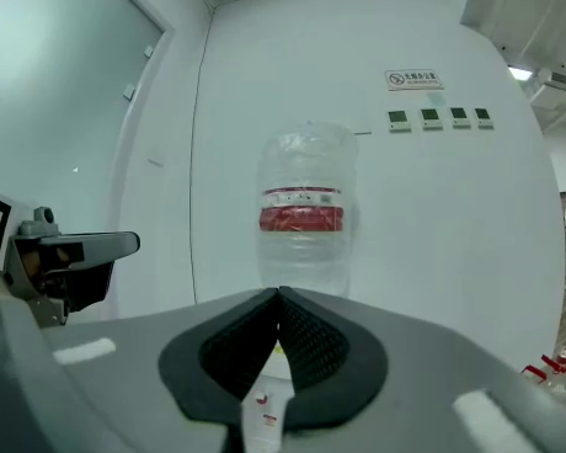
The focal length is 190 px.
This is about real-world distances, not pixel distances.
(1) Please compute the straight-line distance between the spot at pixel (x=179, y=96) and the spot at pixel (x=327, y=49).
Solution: Best guess: 0.953 meters.
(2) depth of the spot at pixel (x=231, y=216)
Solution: Somewhere near 0.747 meters.
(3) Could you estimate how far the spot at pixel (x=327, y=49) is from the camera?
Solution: 0.667 meters or so.
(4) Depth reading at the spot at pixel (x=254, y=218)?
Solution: 0.719 meters, roughly.
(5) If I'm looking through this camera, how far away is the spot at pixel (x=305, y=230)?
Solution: 0.412 meters from the camera.
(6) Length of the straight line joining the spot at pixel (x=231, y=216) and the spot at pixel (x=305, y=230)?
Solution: Just about 0.427 meters.
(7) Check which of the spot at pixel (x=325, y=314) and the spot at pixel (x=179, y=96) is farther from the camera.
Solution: It's the spot at pixel (x=179, y=96).
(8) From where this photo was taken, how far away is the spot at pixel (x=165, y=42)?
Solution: It's about 0.715 meters away.
